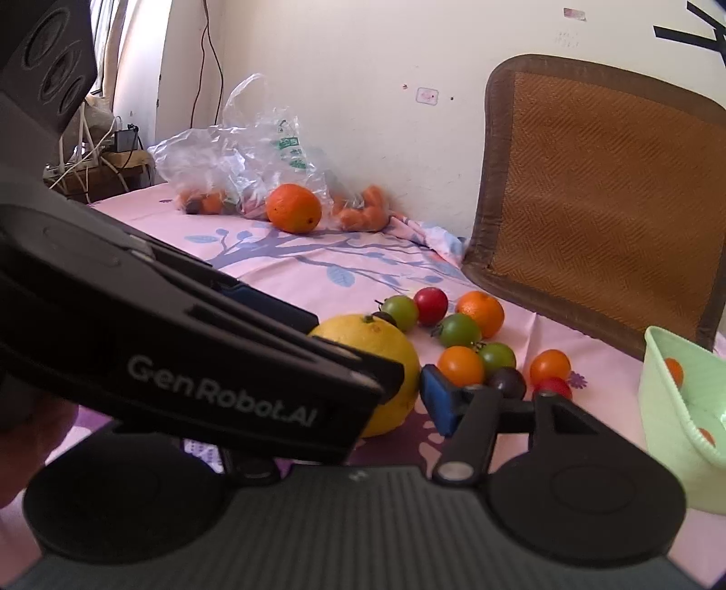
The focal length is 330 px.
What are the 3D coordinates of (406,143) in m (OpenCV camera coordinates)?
(0.079, -0.225, 0.479)

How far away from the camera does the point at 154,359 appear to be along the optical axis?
0.140 feet

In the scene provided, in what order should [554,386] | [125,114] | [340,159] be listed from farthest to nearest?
[125,114] → [340,159] → [554,386]

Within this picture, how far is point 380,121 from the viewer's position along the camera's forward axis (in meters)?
0.490

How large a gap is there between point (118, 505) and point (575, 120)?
1.592 feet

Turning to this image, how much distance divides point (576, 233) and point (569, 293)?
77mm

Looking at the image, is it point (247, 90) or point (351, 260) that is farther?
point (247, 90)

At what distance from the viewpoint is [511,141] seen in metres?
0.380

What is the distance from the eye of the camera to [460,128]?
42.4 centimetres

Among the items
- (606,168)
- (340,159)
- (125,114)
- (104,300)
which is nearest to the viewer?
(104,300)

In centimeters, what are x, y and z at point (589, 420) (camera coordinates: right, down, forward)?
(5.9, 3.3, 6.6)

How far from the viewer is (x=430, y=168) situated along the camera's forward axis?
472 millimetres

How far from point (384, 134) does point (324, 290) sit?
322 millimetres

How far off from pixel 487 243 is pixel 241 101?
42.3 centimetres

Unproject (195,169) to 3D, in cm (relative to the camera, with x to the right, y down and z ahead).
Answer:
(-25.1, -19.1, 46.8)

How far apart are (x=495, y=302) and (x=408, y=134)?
0.328 m

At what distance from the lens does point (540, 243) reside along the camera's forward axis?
15.65 inches

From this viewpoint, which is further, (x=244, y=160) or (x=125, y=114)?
(x=125, y=114)

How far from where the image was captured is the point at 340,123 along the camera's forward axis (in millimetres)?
530

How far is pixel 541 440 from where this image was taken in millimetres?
61

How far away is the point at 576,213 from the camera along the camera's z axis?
351mm

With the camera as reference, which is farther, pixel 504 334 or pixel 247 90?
pixel 247 90

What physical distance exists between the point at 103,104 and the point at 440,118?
871mm
